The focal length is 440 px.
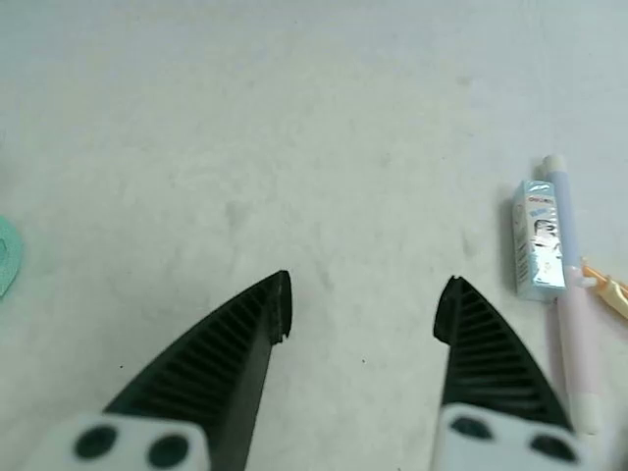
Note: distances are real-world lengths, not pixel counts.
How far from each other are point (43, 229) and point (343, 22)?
0.857 ft

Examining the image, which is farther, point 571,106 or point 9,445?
point 571,106

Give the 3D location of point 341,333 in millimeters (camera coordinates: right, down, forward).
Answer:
(9, 48, 218)

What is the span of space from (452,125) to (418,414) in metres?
0.18

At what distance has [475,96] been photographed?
0.30 meters

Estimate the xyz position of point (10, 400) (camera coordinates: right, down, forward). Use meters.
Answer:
(-0.142, 0.075, 0.200)

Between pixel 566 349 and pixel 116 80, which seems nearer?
pixel 566 349

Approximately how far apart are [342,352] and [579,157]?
192 millimetres

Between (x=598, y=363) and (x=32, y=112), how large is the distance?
369mm

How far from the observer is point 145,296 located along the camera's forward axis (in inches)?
9.09

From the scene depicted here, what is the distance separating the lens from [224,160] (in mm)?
280

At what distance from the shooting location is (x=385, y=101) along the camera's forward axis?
1.000 ft

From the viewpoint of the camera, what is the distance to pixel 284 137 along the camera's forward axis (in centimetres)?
28.9

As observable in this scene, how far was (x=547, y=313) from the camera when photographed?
21.6cm

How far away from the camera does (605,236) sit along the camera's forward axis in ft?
0.79

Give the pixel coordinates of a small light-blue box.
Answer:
[537, 241]

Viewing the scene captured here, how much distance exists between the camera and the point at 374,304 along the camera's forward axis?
0.741ft
